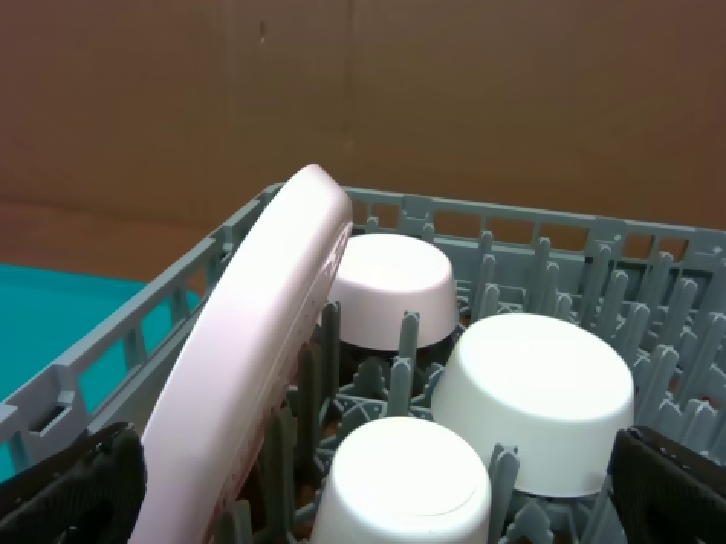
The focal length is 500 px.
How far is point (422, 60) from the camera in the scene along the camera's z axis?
1.732ft

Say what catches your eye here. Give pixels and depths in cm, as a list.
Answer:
- plate [252,364]: 13.9 cm

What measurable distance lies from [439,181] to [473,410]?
1.222 feet

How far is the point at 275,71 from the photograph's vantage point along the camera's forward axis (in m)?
0.565

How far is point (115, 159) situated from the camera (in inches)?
26.00

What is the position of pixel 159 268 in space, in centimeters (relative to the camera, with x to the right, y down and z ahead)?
(-22.4, -0.4, 55.4)

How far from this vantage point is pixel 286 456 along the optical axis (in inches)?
9.47

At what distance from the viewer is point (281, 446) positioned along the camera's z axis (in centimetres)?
23.4

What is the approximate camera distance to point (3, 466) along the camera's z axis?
0.986 feet

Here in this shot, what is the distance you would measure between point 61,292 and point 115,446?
475 millimetres

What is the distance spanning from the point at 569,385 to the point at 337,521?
0.149 meters

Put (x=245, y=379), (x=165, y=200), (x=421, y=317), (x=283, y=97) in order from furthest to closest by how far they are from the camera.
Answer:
(x=165, y=200) > (x=283, y=97) > (x=421, y=317) > (x=245, y=379)

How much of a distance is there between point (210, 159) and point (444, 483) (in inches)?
21.86

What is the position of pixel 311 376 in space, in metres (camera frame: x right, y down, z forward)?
(-0.031, 0.063, 0.299)

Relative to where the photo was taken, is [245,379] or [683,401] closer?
[245,379]

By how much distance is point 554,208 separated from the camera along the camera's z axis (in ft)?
1.855

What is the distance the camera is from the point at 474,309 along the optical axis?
44.8 cm

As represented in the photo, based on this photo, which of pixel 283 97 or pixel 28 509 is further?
pixel 283 97
